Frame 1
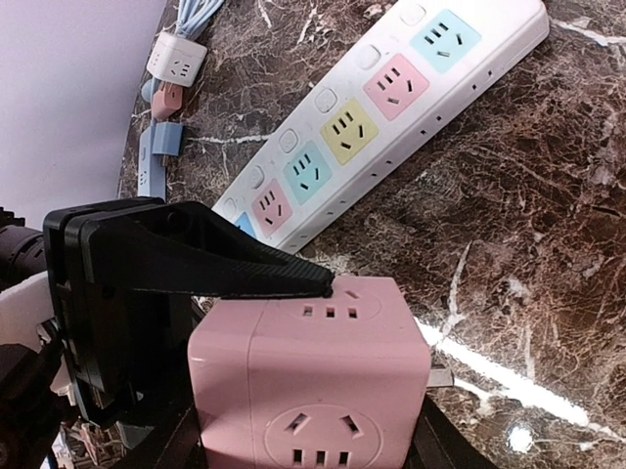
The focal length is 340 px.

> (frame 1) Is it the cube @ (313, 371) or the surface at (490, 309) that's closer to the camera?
The cube @ (313, 371).
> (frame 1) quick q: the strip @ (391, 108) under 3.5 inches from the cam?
No.
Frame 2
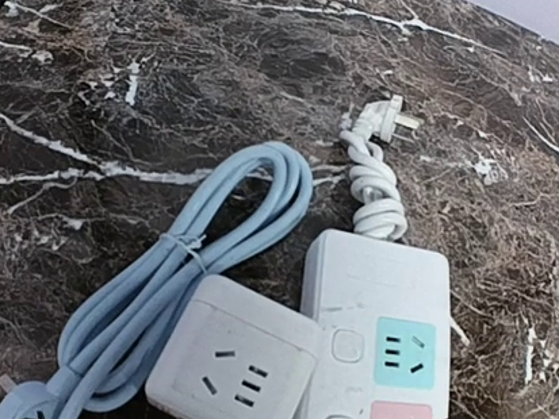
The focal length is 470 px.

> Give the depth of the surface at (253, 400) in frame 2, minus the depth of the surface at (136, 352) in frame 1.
1.6 inches.
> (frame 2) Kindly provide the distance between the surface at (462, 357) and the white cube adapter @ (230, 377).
6.3 inches.
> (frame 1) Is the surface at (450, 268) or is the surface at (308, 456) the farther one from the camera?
The surface at (450, 268).
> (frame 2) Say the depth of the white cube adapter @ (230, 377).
6.6 inches.
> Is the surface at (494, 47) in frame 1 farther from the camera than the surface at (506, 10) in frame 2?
No.
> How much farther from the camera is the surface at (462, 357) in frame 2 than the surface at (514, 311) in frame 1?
3.7 inches.
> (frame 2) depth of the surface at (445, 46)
15.8 inches.
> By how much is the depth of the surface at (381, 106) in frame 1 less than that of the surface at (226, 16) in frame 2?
6.1 inches.
